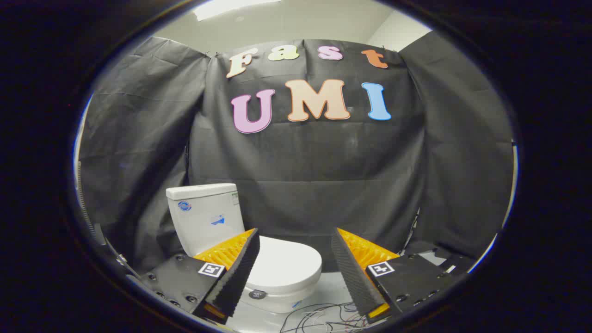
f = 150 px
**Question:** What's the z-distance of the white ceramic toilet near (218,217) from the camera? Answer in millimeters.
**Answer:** approximately 614 mm

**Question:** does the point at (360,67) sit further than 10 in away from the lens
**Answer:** yes

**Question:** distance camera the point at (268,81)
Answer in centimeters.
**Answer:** approximately 75.5 cm

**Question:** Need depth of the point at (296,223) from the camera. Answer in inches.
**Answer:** approximately 32.5 in

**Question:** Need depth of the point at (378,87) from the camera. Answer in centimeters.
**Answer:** approximately 70.4 cm

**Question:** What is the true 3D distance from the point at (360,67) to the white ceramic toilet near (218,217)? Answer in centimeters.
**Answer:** approximately 130.6 cm

